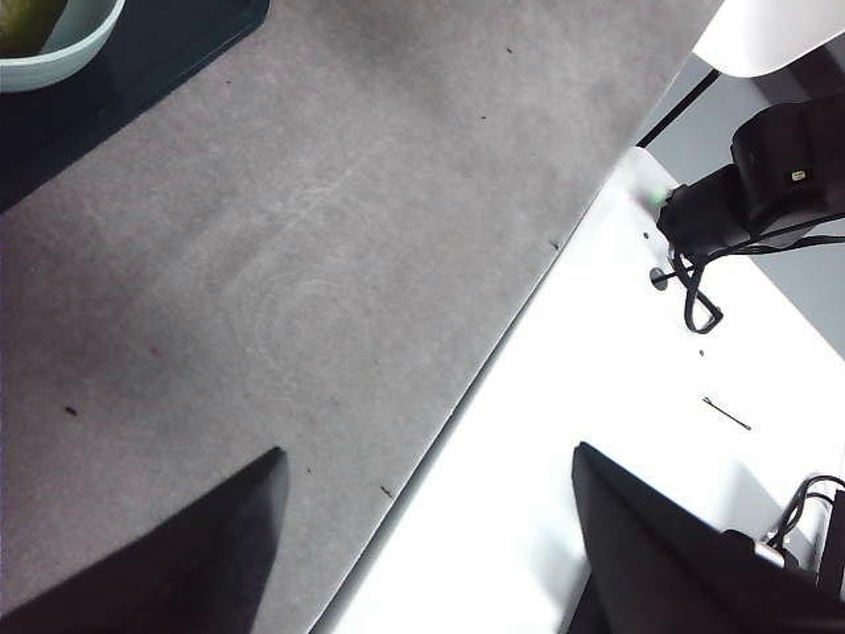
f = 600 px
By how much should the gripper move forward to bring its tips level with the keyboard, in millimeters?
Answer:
I can't answer that: there isn't a keyboard in the photo.
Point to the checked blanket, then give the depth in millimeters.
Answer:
This photo doesn't show any checked blanket.
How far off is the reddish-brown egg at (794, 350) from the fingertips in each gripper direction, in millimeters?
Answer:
I can't see the reddish-brown egg here.
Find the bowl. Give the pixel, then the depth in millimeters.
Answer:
(66, 54), 258 millimeters
